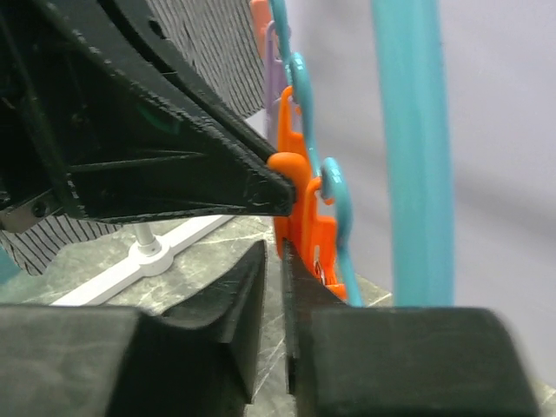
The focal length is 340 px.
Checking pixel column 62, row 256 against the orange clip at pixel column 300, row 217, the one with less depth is the orange clip at pixel column 300, row 217.
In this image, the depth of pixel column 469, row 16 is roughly 27.9 cm.
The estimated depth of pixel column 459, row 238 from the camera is 37.0 cm.
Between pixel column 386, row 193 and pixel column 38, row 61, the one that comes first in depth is pixel column 38, row 61.
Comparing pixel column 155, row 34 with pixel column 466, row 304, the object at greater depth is pixel column 466, row 304.
